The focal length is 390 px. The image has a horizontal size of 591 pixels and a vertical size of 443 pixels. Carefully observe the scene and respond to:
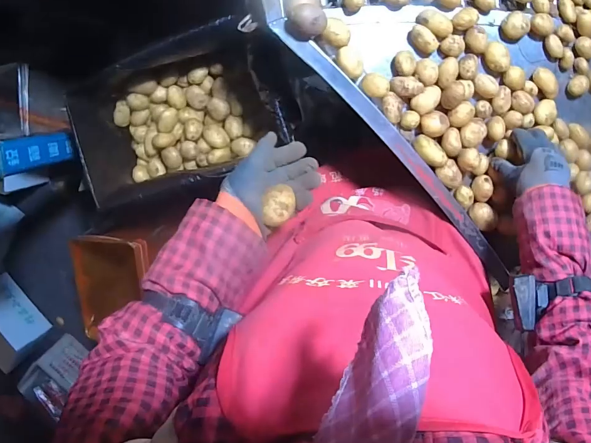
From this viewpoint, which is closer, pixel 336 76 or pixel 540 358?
pixel 540 358

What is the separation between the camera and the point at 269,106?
636 mm

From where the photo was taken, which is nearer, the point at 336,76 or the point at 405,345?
the point at 405,345

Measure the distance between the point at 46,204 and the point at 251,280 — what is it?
152.2 cm

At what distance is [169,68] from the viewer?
2.394 ft

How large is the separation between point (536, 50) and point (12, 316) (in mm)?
2214

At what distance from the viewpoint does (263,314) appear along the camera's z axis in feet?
1.014

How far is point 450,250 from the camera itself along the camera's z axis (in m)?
0.514

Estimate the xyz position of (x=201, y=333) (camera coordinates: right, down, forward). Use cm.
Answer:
(-10.1, 12.4, 40.4)

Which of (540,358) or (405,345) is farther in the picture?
(540,358)

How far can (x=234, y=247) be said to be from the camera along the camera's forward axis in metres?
0.428

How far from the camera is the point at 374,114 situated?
0.497m

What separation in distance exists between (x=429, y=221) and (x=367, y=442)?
493 mm

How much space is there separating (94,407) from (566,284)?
508 mm

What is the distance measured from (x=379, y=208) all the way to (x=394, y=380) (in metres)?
0.473

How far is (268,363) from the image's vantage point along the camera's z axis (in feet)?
0.792

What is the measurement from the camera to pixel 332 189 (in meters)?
0.654

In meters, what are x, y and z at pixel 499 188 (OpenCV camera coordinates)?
(0.314, -0.048, 0.531)

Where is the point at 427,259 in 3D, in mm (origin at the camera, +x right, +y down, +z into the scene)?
(154, 44, 430)

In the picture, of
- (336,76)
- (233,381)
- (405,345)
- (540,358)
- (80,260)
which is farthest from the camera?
(80,260)

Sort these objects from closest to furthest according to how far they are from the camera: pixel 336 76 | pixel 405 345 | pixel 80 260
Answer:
pixel 405 345 → pixel 336 76 → pixel 80 260

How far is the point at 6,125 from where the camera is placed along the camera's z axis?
0.958m

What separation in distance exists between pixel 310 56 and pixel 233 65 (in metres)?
0.358
